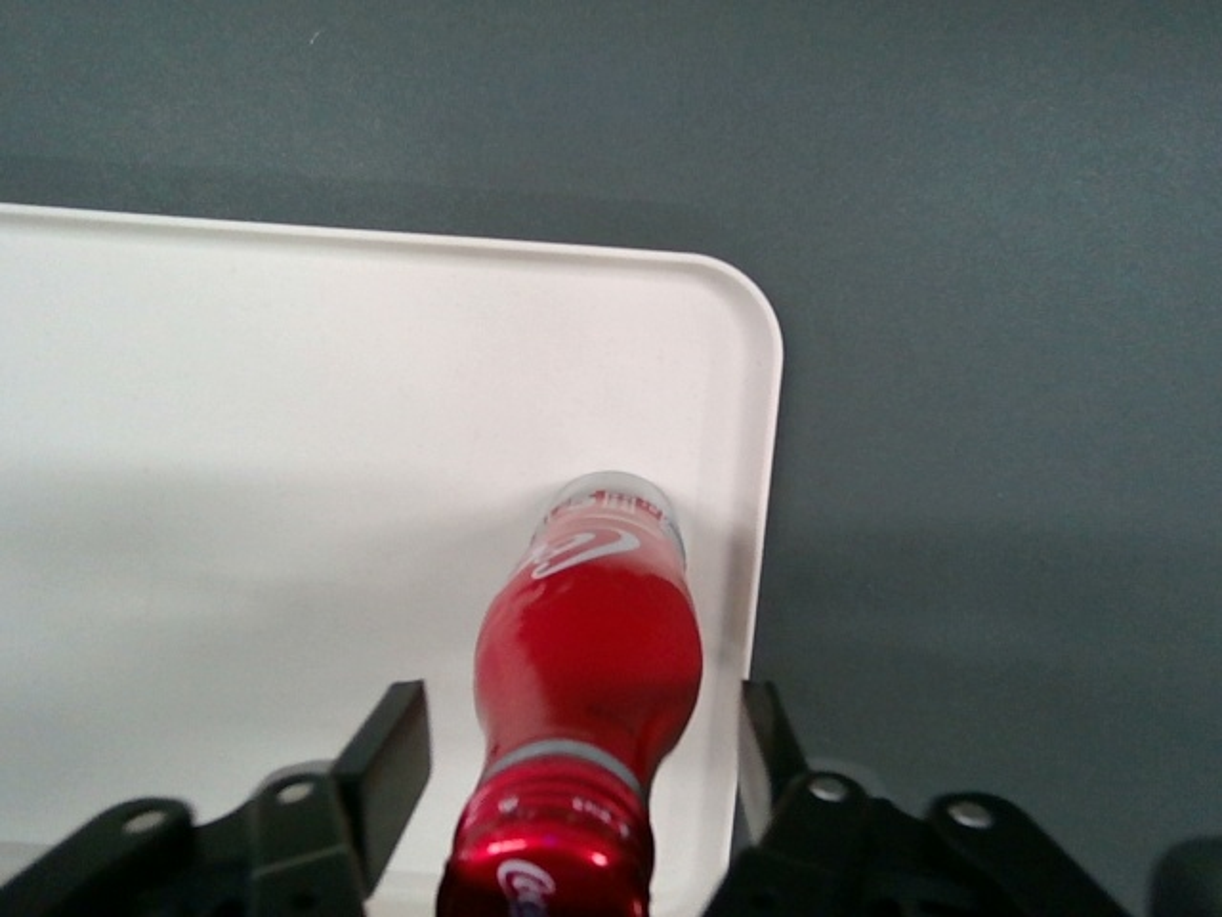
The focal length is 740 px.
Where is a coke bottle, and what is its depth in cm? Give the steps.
Position in the image: (583, 660)
Edges: (475, 693), (686, 725)
Apparent size = √((686 - 475)² + (725 - 693)²) = 213 px
True size ≈ 4.3 cm
Distance from the camera = focal length · true size / apparent size = 740 · 4.3 / 213 = 14.9 cm
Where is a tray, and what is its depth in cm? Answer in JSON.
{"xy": [287, 421], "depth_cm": 27.2}
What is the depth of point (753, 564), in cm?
27.2
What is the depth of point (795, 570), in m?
0.281
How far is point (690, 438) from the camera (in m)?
0.272
